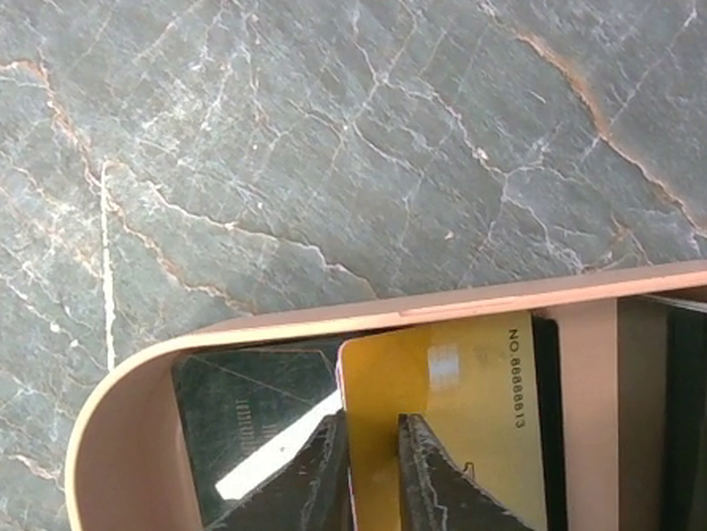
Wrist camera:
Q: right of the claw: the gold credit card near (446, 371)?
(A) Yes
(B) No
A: A
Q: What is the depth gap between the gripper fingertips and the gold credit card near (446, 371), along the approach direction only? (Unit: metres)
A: 0.011 metres.
